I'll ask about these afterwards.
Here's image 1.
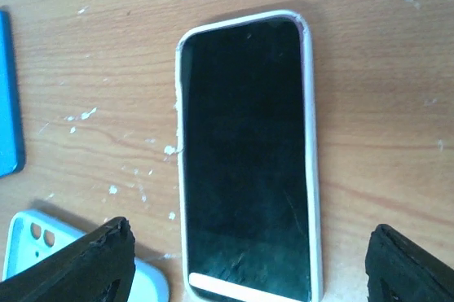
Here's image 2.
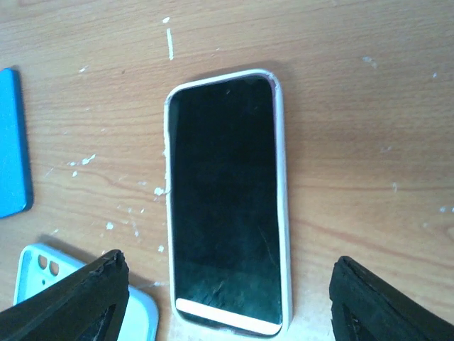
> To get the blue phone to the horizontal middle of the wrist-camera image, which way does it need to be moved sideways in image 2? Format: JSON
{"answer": "right"}
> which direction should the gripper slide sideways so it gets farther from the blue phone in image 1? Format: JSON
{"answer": "right"}
